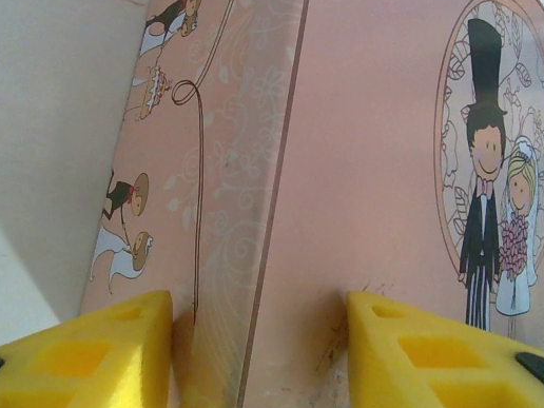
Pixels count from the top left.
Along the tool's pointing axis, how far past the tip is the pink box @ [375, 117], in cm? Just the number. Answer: 2.9
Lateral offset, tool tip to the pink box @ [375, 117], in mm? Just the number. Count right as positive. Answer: +30
